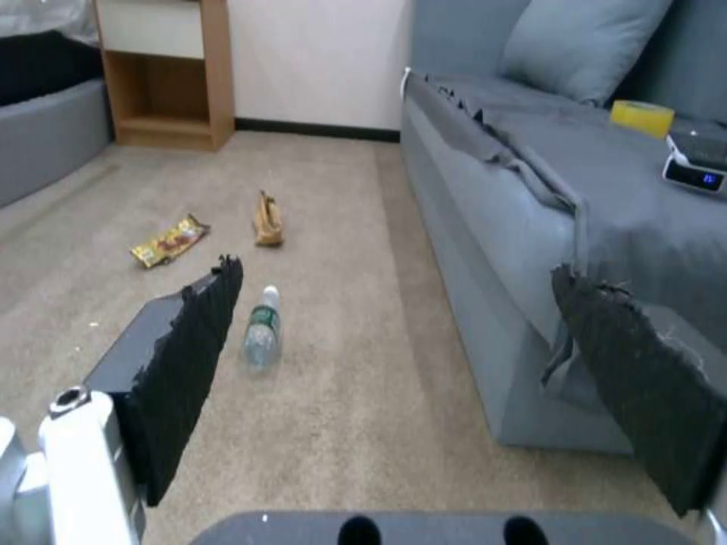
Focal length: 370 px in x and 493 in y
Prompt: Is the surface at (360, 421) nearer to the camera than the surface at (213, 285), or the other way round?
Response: Pretty sure it's the surface at (213, 285).

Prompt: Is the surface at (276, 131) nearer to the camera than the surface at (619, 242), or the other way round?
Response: Pretty sure it's the surface at (619, 242).

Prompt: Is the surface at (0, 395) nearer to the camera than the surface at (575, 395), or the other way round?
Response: Pretty sure it's the surface at (575, 395).

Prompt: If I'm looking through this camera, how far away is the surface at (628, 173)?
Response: Its depth is about 53.4 cm.

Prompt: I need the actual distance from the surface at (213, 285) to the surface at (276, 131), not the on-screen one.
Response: The distance is about 186.0 cm.

